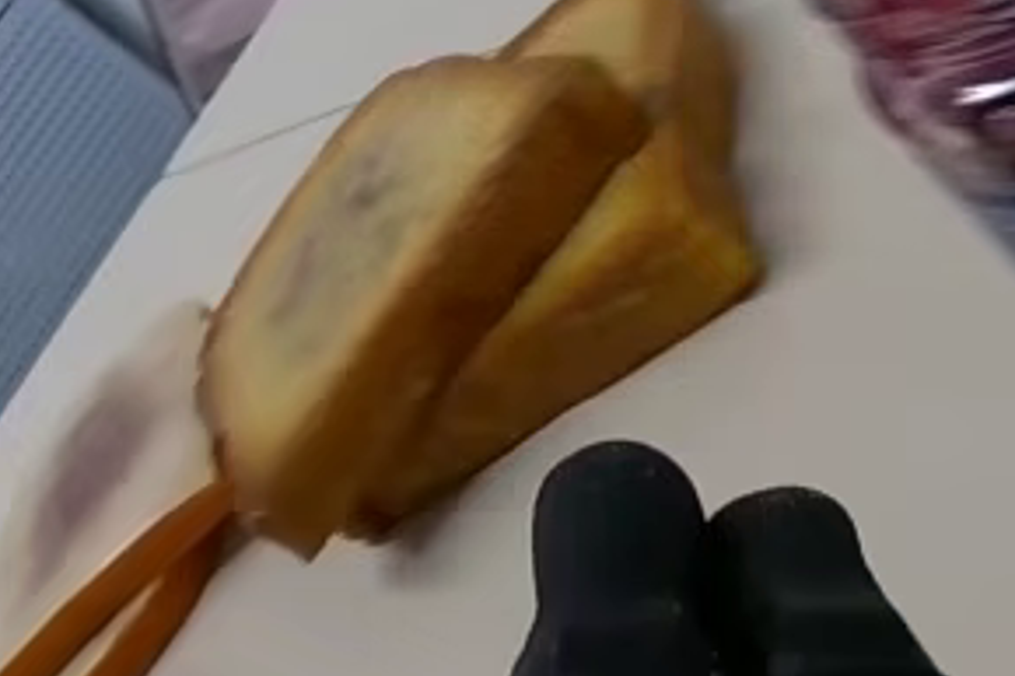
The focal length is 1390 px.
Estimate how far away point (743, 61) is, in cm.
30.4
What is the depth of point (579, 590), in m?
0.08
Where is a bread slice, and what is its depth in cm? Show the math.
Pixel: (467, 166)
Edge pixels: (228, 473), (549, 58)
Size in the image = √((549 − 228)² + (473 − 58)²) = 525 px
Physical size ≈ 10.7 cm
Depth = focal length × physical size ÷ size in the image = 1390 × 10.7 ÷ 525 = 28.3 cm
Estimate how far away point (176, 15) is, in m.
1.17
